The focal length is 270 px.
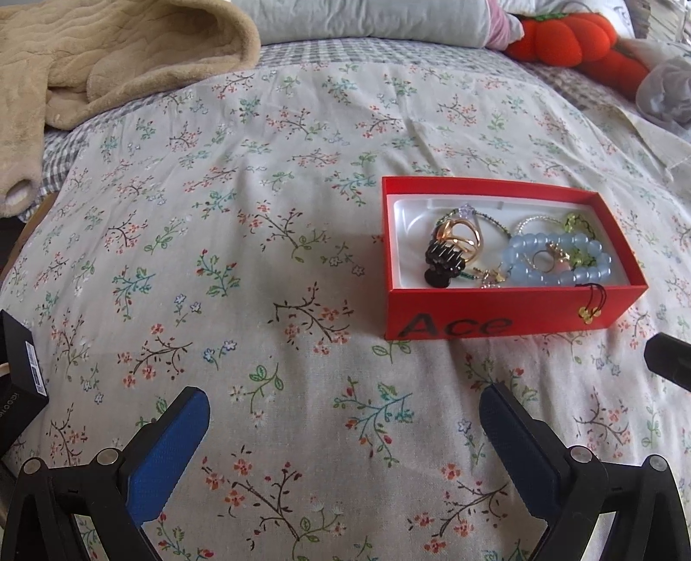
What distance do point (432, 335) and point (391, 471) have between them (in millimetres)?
85

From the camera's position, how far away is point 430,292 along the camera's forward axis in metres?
0.151

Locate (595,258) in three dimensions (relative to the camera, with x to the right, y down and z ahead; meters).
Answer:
(0.167, -0.022, 0.164)

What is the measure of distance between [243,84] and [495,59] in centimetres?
52.5

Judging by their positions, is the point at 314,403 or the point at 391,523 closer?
the point at 391,523

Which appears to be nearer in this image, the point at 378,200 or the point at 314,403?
the point at 314,403

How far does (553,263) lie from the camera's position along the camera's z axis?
0.573ft

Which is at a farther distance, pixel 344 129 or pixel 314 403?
pixel 344 129

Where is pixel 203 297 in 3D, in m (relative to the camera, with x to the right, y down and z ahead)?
(-0.104, 0.005, 0.217)

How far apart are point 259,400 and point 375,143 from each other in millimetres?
299

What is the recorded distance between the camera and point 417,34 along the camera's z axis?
0.517m

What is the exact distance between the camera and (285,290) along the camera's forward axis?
8.55 inches

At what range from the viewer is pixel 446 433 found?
163 mm

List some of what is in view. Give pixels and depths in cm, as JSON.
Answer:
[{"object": "floral sheet", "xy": [259, 215], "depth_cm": 25.4}]

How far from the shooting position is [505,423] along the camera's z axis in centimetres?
8.3

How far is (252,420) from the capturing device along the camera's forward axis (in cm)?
17.1

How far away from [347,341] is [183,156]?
1.090ft

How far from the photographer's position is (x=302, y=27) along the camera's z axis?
49.8 centimetres
